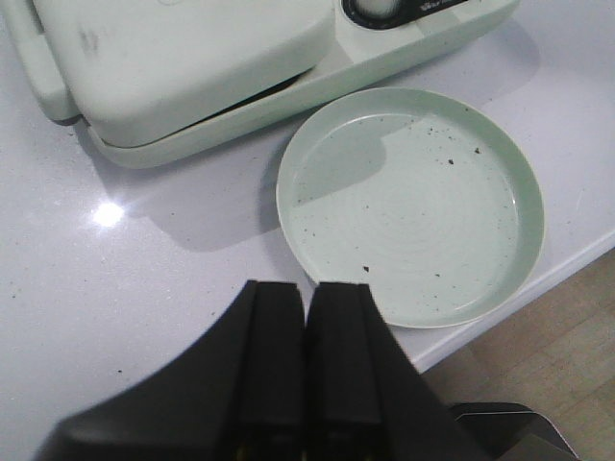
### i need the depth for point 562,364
Approximately 1.041 meters.

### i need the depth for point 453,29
Approximately 0.350 meters.

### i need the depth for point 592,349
Approximately 1.059 meters.

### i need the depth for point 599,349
Approximately 1.060 meters.

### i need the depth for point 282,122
Approximately 0.372 meters.

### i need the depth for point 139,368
Approximately 0.290 meters.

